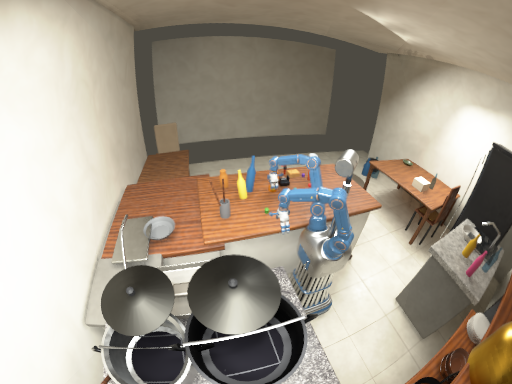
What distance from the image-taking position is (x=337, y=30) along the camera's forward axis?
2778mm

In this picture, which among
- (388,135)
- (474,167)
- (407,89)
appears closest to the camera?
(474,167)

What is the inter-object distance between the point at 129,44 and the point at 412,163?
221.79 inches

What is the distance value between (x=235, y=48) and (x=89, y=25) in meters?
4.595

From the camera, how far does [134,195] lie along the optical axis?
2.048 metres

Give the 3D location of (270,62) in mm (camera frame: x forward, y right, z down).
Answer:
(5253, 421, -3763)

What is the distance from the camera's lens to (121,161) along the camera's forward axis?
2183mm

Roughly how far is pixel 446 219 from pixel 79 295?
543.5 centimetres

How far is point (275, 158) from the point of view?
1568mm

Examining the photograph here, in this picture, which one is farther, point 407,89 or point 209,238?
point 407,89

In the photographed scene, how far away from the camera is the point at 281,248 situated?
76.33 inches

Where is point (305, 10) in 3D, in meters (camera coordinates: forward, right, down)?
(1.993, 0.663, -2.431)

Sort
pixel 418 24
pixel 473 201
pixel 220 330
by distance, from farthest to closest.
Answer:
pixel 473 201
pixel 418 24
pixel 220 330

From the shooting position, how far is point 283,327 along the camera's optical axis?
986 mm

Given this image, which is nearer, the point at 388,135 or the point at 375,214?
the point at 375,214

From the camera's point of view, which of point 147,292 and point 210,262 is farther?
point 210,262

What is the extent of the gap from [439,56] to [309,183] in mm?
3515

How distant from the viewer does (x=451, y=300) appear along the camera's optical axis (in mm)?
1158

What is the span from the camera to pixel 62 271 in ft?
2.675

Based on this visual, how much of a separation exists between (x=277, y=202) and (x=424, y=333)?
7.552 ft

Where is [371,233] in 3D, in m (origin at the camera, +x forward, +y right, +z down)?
(2.920, 1.833, 0.659)

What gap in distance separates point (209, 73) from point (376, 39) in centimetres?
423.0

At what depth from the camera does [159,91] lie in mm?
4849
